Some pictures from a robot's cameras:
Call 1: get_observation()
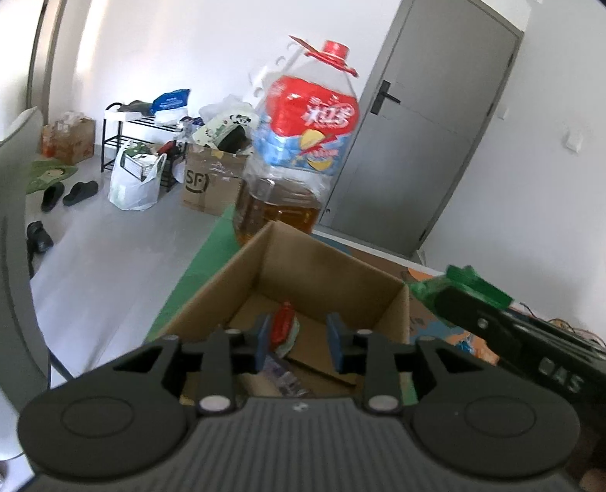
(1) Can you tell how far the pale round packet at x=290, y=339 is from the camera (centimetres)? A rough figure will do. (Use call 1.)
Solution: 28 cm
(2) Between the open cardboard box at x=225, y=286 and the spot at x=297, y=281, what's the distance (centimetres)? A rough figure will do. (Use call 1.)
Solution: 11 cm
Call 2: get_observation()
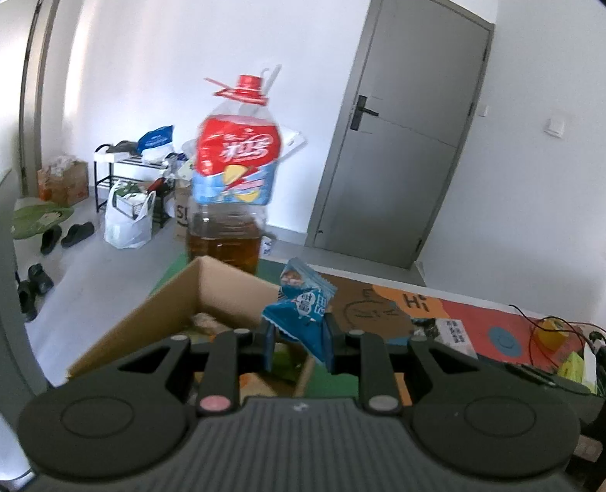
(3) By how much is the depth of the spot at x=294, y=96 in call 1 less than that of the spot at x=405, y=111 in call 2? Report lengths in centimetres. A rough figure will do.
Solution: 135 cm
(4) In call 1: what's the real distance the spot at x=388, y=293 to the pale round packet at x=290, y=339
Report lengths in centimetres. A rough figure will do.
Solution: 11 cm
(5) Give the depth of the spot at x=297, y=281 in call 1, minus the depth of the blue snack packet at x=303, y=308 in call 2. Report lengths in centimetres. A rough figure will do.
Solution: 18 cm
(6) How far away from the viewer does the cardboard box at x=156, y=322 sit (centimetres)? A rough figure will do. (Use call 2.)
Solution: 25 cm
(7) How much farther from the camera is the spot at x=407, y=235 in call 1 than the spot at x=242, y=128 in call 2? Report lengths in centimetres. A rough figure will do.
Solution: 181 cm
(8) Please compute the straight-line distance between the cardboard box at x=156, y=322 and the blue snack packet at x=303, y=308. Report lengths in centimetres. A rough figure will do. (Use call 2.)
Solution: 18 cm
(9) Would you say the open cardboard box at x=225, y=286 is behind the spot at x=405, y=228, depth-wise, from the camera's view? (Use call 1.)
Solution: no
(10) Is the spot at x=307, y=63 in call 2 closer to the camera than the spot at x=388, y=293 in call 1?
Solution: no
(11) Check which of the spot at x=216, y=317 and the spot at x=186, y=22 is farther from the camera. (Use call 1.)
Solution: the spot at x=186, y=22
